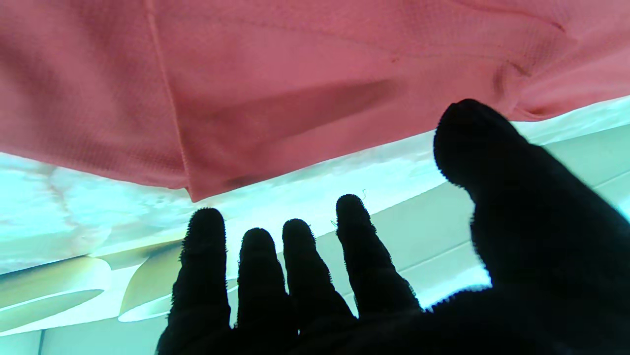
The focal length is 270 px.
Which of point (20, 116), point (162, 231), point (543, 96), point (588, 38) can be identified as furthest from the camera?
point (162, 231)

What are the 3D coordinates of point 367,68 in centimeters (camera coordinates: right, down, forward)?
(2.1, -4.5, 11.1)

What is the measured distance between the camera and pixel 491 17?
0.330ft

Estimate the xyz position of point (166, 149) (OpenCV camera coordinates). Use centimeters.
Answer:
(-6.9, -1.3, 12.3)

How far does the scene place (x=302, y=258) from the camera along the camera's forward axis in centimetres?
11.4

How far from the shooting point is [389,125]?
15.9 centimetres

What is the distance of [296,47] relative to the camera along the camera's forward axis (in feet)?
0.30

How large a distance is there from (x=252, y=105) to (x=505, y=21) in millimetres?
107

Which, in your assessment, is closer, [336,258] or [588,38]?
[588,38]

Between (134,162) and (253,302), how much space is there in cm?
8.5

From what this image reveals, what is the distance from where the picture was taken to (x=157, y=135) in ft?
0.38

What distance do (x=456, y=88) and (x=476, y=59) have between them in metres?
0.02

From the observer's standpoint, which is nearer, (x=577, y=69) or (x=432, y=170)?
(x=577, y=69)

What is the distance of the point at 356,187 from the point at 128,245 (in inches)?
9.34

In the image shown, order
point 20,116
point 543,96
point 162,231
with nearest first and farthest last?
point 20,116 < point 543,96 < point 162,231

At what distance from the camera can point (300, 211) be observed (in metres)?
0.29

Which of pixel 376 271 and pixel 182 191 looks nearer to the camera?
pixel 376 271

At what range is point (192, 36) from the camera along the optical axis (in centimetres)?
8.0

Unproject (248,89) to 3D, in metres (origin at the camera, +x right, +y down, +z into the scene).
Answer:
(-0.027, -0.034, 0.106)

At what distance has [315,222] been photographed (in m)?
0.30

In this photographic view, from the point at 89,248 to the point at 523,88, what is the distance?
0.37 meters

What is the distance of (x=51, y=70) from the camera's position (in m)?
0.08

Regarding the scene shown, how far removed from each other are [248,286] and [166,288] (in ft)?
0.68
